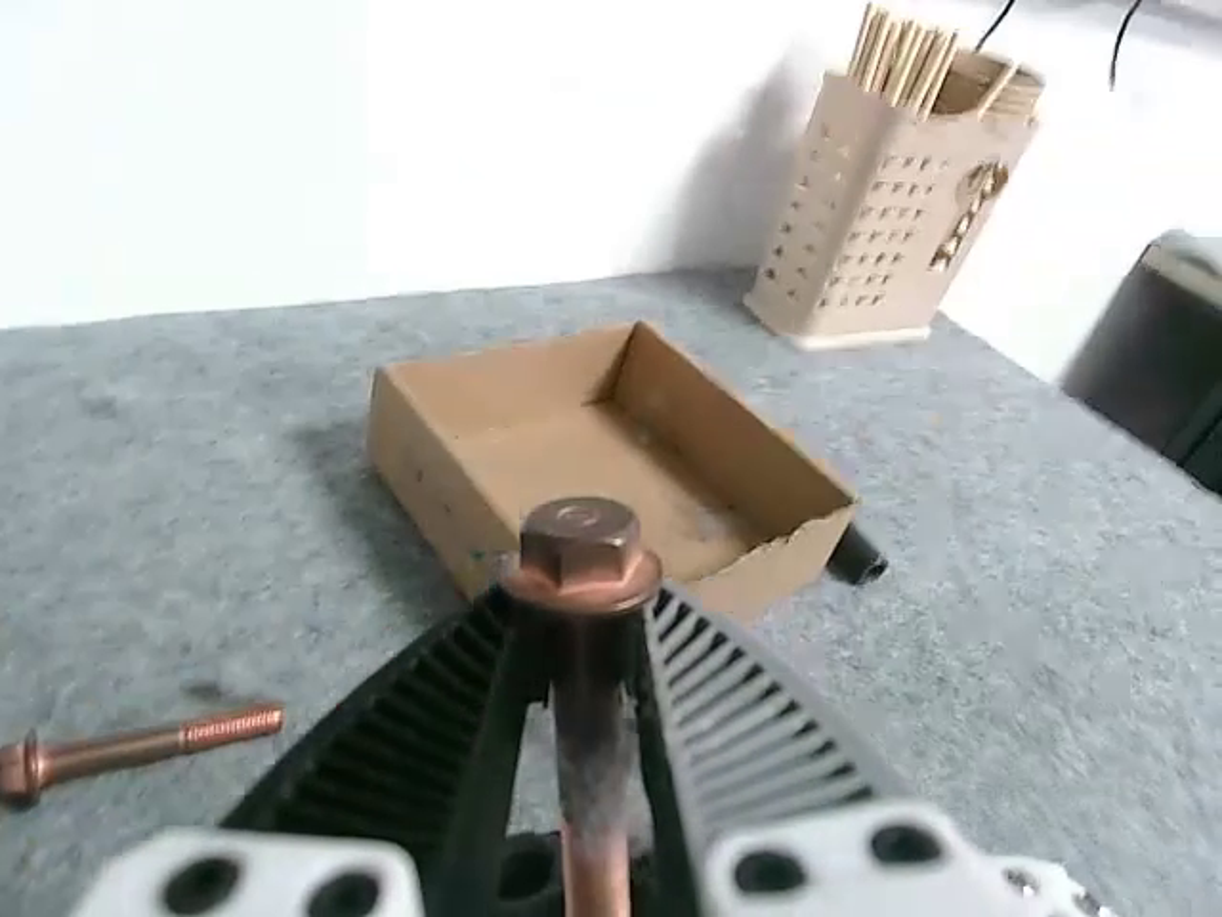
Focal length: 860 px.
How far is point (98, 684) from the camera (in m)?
0.275
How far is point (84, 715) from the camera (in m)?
0.266
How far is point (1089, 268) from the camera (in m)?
0.931
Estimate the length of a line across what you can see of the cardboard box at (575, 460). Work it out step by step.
Physical span ≈ 20.7 cm
Opposite edges: (369, 442), (843, 485)
Span in the image = √((843 - 369)² + (485 - 442)²) = 476 px
